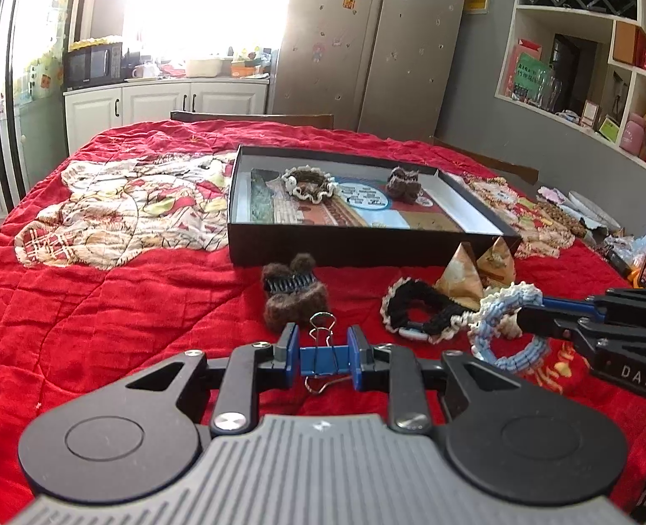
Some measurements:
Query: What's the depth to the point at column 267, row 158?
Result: 411mm
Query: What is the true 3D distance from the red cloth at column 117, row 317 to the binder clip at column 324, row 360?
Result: 158mm
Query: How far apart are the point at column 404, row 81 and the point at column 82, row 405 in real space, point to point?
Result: 1710mm
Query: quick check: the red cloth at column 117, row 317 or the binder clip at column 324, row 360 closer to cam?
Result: the binder clip
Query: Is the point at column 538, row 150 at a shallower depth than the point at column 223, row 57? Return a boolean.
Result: true
